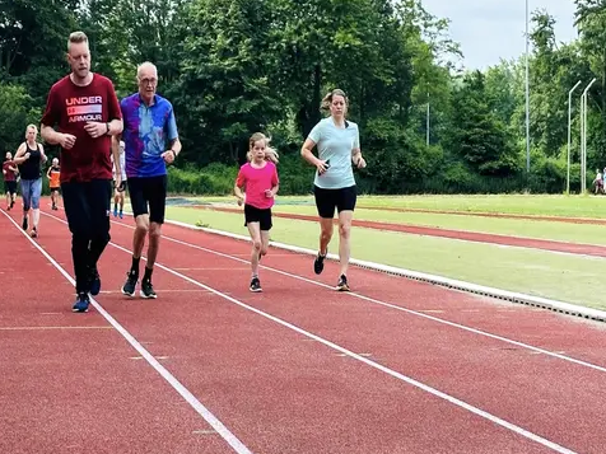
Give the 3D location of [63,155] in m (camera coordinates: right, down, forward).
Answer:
(-2.06, -0.61, 8.76)

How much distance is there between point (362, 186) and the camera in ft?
228

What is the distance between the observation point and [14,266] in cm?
1357

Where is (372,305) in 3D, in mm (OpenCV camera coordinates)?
(661, 751, 9779)

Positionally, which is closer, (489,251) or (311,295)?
(311,295)

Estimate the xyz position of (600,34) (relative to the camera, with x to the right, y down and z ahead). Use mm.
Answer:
(22619, -14626, 77561)

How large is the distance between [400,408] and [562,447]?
39.4 inches

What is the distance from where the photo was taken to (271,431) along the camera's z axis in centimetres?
494

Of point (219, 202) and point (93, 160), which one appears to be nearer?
point (93, 160)

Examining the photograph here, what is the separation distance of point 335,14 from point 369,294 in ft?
202

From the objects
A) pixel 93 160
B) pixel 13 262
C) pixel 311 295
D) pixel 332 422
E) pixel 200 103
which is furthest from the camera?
pixel 200 103

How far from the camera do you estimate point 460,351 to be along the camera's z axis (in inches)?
285

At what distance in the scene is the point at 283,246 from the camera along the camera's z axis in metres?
17.3

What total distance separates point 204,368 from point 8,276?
6.39 m

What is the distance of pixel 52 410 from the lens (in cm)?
533

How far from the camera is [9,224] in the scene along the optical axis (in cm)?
2467

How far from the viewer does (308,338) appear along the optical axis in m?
7.73

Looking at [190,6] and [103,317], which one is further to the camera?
[190,6]

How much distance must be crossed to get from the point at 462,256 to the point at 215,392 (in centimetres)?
1034

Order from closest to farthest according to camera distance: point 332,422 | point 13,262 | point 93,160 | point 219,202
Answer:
point 332,422 < point 93,160 < point 13,262 < point 219,202

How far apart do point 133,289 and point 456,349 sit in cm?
398

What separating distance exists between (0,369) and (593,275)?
8.20 meters

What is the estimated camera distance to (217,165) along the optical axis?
67114 millimetres
